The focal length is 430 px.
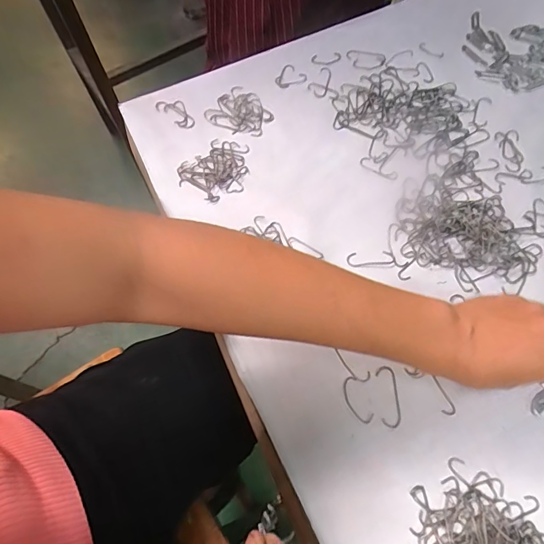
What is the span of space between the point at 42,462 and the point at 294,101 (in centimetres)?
43.1

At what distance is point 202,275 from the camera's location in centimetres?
24.8

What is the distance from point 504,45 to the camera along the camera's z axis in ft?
1.702

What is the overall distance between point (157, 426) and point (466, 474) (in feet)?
0.867

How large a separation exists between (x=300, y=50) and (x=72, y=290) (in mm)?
439

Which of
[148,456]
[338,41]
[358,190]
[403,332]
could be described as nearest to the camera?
[403,332]

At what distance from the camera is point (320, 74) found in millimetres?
510

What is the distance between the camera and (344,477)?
326 millimetres

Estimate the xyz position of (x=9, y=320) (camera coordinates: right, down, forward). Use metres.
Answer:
(-0.127, 0.024, 0.207)

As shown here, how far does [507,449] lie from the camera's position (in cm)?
33.3

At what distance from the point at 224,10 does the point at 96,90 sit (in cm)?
69.8

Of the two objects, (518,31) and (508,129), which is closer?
(508,129)

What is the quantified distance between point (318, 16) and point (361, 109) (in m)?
0.262

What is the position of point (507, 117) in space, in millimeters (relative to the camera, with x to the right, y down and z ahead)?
(261, -171, 474)

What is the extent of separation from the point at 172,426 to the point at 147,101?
1.174 ft

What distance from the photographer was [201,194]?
441 millimetres

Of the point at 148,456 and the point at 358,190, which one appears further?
the point at 358,190

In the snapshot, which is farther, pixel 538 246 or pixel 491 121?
pixel 491 121

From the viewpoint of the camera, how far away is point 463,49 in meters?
0.523

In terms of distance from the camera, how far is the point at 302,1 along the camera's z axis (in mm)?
612

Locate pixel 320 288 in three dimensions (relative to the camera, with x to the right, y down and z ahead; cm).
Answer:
(3.0, 1.0, 26.5)

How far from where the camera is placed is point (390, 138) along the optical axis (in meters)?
0.468

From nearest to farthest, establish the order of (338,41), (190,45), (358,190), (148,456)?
(148,456), (358,190), (338,41), (190,45)
